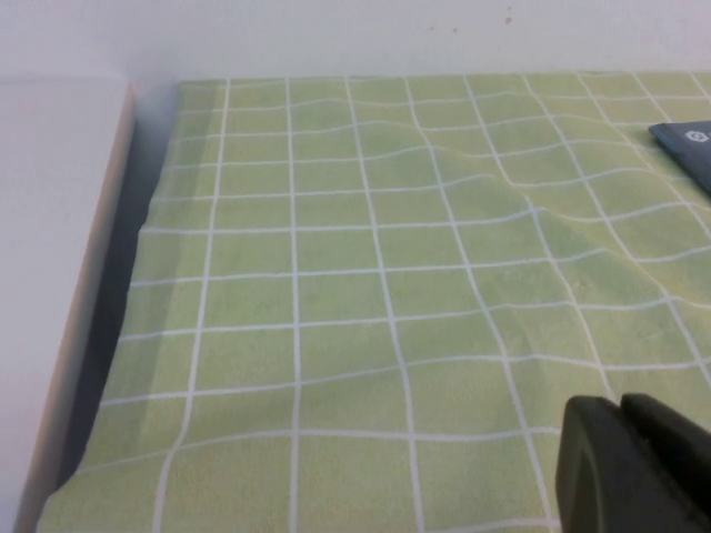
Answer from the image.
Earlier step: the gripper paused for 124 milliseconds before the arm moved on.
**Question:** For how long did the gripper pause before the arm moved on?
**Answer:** 124 milliseconds

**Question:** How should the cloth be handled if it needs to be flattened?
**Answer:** Pull its edges gently outwards.

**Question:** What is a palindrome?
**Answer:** A palindrome is a word or phrase that reads the same forwards and backwards.

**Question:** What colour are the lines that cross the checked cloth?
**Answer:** White

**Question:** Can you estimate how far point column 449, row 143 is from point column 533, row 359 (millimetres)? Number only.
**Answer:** 226

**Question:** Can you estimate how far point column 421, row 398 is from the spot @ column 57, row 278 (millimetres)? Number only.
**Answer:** 220

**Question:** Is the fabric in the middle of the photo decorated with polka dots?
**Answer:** No, it has a grid pattern.

